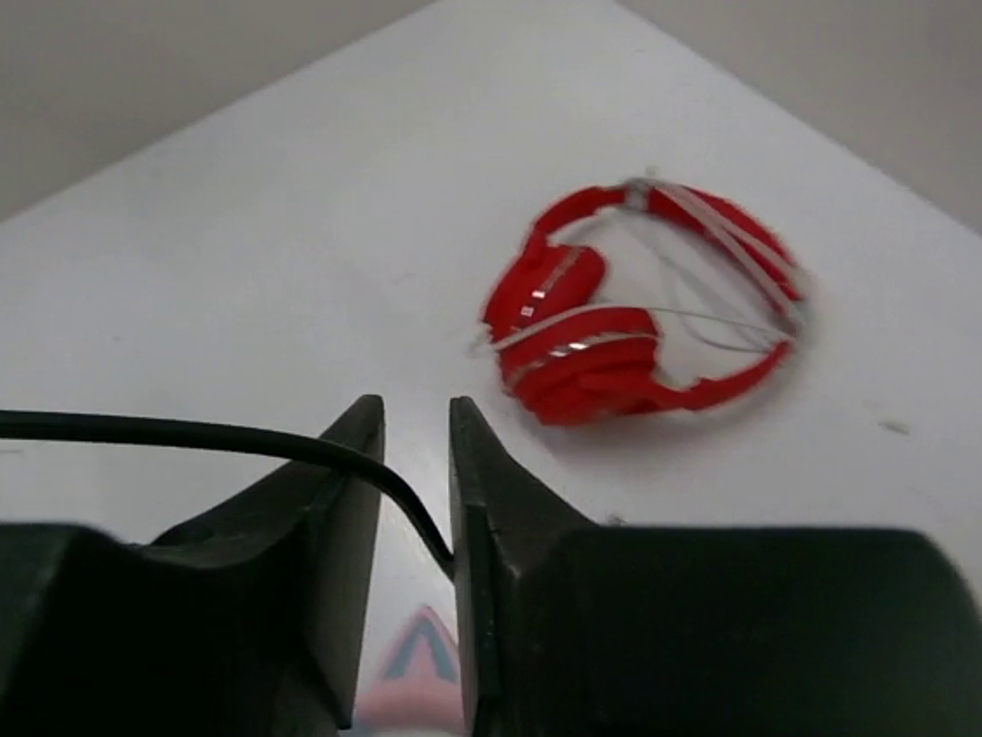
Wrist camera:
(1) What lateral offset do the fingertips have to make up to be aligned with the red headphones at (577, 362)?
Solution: right: 7.6 centimeters
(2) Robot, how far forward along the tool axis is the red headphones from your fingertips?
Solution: 13.4 centimeters
